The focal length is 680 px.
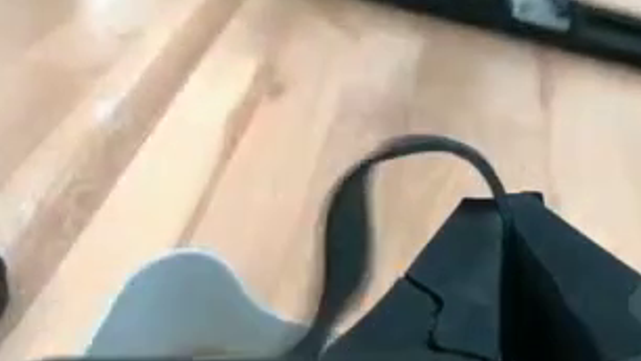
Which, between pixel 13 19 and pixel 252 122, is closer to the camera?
pixel 252 122

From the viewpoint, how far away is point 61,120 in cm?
38.3

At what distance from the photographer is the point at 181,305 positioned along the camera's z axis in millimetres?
237

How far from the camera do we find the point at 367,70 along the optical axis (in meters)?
0.463

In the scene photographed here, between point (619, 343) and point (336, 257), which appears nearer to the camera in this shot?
point (619, 343)

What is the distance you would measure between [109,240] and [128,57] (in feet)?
0.482

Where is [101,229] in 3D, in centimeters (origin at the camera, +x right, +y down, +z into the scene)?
(-9.8, 2.1, 33.4)

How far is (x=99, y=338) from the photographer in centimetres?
21.5

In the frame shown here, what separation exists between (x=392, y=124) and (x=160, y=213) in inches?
5.98

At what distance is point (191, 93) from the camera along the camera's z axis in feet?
1.368

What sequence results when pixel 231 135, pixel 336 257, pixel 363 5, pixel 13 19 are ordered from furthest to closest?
pixel 363 5
pixel 13 19
pixel 231 135
pixel 336 257

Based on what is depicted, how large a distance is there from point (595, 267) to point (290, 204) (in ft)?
0.957

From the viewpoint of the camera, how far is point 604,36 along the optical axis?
20.49 inches

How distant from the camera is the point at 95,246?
32.7 centimetres

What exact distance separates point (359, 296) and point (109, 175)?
13.9 cm

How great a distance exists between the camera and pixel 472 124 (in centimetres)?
43.5

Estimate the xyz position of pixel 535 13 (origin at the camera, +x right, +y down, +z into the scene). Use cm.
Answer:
(17.3, -13.4, 51.9)

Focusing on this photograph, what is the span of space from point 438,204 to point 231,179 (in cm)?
11.3

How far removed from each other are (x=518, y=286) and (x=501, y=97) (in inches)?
15.71

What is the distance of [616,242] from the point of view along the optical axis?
37.3cm

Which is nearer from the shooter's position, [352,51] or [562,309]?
[562,309]

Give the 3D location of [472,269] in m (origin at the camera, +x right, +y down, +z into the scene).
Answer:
(0.017, 0.010, 0.076)

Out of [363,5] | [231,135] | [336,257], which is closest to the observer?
[336,257]
